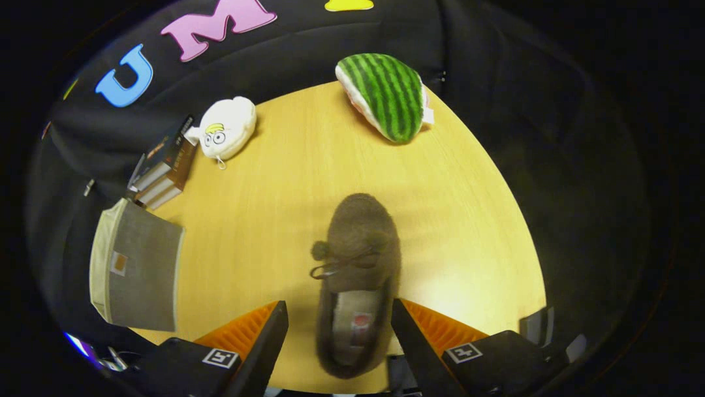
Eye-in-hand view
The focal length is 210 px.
Give me the range from the camera to the wooden table at (282, 198). Answer: Around 13.9 inches.
Say the depth of the white plush toy at (226, 128). Answer: Approximately 15.9 inches.
Which sits closer to the camera, the spot at (438, 329) or the watermelon-slice plush at (388, 94), in this frame? Answer: The spot at (438, 329), it seems.
Work out how far the brown fuzzy slipper at (355, 273) is from the camera's viewpoint. Answer: Maybe 7.7 inches.
Depth of the spot at (261, 230) from the viewer? Answer: Roughly 12.8 inches from the viewpoint.
Distance of the spot at (516, 159) from the lens? Answer: 23.6 inches.
Find the depth of the spot at (403, 77). Answer: Around 11.8 inches.
Is the spot at (341, 185) nearer the camera than the spot at (247, 155) is? Answer yes or no. Answer: Yes.
